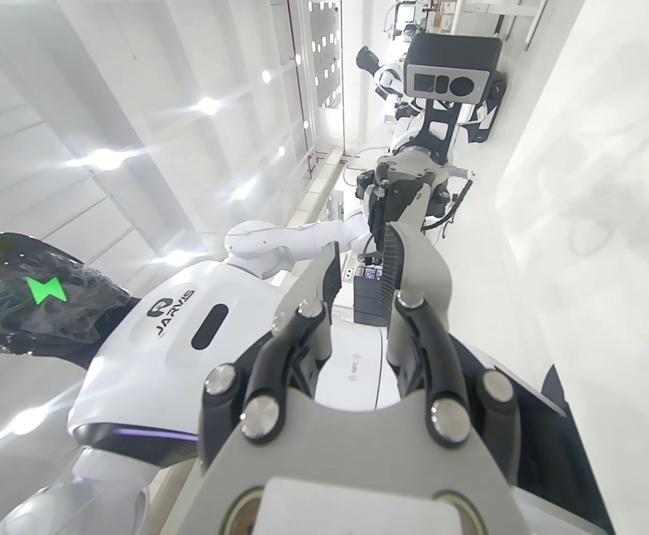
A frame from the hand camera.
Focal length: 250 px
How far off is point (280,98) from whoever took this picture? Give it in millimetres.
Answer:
5618 millimetres
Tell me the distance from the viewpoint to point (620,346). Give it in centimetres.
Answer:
21.0 centimetres
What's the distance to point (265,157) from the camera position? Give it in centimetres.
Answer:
576.8 centimetres
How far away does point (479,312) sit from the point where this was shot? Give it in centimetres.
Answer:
218.4 centimetres
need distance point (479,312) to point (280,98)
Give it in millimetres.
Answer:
6103 millimetres
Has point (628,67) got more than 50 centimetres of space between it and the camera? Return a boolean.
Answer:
false
